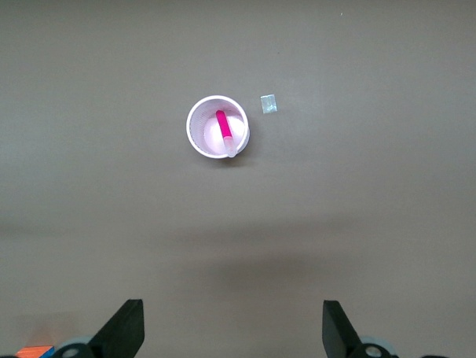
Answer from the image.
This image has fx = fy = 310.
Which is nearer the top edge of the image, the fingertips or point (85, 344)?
The fingertips.

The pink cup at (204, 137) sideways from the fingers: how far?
Left by 0.074 meters.

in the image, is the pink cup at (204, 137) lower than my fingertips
No.

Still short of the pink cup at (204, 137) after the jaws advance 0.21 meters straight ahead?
Yes.

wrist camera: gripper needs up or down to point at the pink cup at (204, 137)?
Up.

